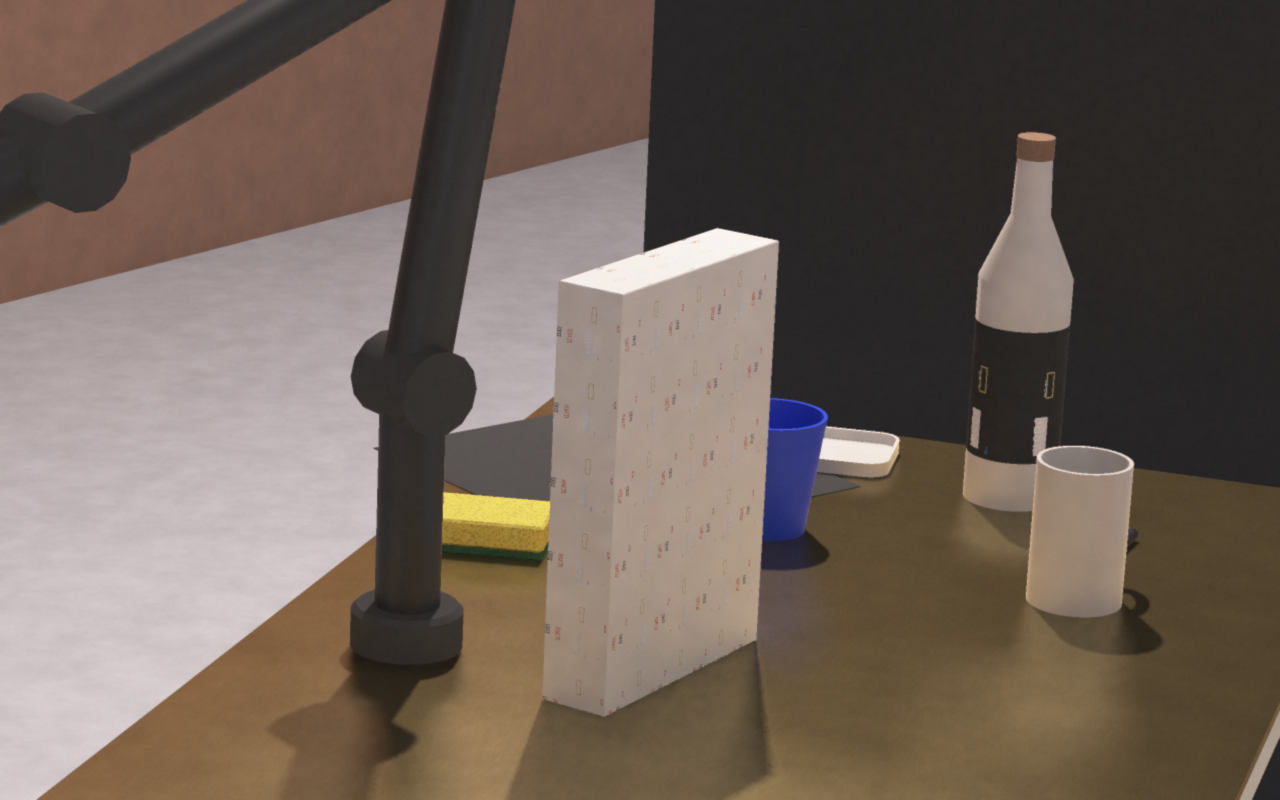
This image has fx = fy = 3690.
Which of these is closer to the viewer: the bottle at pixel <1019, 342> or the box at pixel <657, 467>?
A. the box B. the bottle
A
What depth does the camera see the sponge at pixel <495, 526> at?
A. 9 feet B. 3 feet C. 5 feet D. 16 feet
A
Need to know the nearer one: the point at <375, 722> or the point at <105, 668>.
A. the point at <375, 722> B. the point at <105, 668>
A
